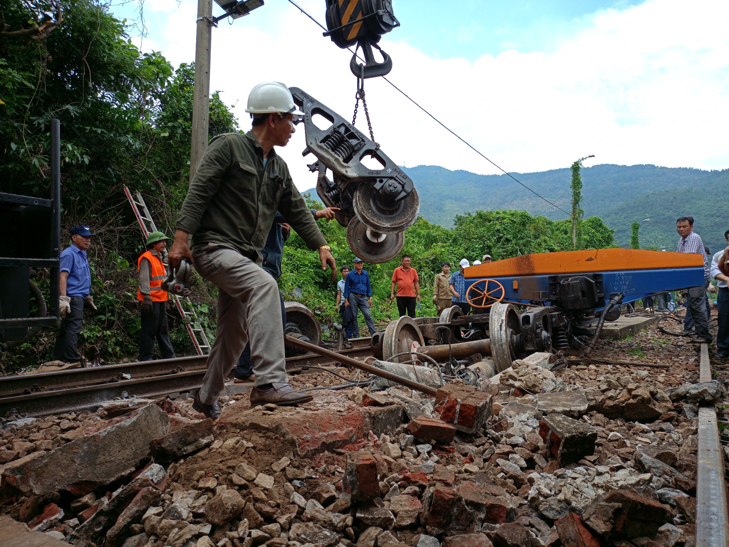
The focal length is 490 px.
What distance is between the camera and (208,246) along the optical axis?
2.90 meters

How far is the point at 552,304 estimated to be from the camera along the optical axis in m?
7.49

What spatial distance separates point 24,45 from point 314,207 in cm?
901

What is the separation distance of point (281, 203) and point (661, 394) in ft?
10.8

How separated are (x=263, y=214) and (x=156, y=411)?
1329 millimetres

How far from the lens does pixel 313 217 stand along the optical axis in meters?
4.16

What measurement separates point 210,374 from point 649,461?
2528 mm

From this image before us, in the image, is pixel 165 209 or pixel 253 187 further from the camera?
pixel 165 209

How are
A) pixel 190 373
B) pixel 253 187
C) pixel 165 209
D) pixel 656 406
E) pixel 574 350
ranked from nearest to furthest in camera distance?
pixel 253 187 → pixel 656 406 → pixel 190 373 → pixel 574 350 → pixel 165 209

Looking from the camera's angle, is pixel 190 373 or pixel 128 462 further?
pixel 190 373

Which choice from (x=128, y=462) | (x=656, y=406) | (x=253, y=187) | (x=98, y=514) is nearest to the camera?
(x=98, y=514)

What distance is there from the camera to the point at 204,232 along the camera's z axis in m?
2.95

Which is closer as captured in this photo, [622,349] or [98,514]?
[98,514]

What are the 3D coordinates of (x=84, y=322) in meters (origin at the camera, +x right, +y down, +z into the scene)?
(-4.43, 0.78, 7.79)

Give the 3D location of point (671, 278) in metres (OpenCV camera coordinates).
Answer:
(4.92, 0.08, 7.91)

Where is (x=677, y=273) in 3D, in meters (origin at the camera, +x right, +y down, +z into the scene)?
(5.02, 0.00, 7.91)

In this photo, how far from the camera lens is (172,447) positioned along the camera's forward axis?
2.41 meters

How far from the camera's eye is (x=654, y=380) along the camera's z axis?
5.45m

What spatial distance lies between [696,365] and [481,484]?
5560 millimetres

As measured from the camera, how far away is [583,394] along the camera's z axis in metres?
3.86

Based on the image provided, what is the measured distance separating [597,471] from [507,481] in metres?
0.48

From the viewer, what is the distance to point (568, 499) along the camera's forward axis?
7.04 ft

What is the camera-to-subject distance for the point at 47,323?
8.37 ft
